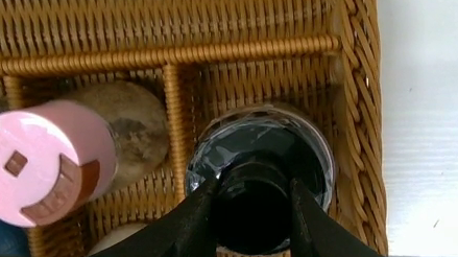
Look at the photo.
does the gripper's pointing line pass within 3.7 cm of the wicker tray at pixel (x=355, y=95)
No
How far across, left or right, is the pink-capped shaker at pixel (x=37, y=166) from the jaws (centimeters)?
Roughly 8.4 cm to the left.
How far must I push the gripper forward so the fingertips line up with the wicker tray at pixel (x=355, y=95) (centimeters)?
About 6.6 cm along the axis.
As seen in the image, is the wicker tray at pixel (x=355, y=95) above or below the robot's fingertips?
In the image, the wicker tray at pixel (x=355, y=95) is above the robot's fingertips.
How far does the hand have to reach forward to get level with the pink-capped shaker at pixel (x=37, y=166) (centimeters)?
It's 0.9 cm.
